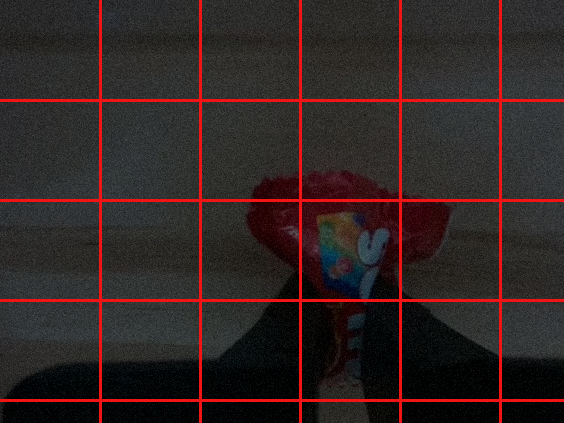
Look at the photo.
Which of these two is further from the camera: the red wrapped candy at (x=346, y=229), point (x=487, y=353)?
red wrapped candy at (x=346, y=229)
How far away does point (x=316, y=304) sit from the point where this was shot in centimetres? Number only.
8.0
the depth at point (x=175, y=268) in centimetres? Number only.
12.7
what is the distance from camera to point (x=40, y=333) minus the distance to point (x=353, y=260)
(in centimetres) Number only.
5.5
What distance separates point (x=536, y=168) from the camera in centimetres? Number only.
10.7
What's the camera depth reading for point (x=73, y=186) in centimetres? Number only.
12.3
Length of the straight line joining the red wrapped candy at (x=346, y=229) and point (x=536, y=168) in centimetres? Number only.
6.6
